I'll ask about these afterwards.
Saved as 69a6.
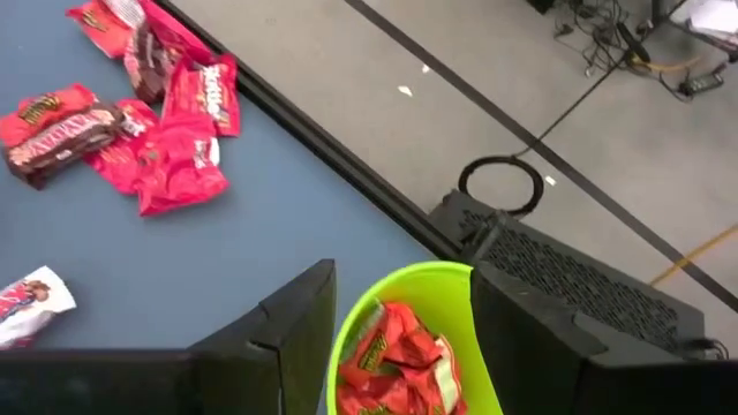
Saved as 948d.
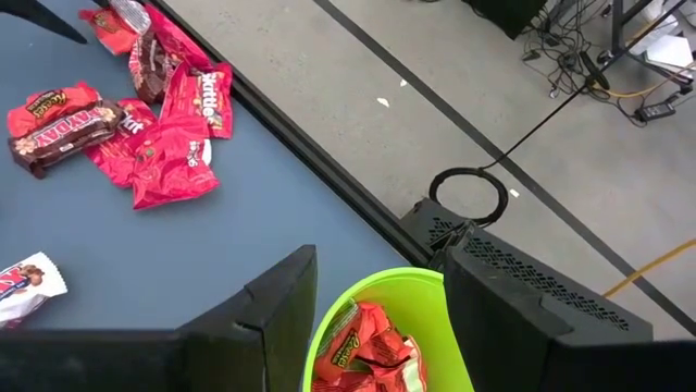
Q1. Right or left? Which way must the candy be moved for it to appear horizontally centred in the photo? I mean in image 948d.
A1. Right.

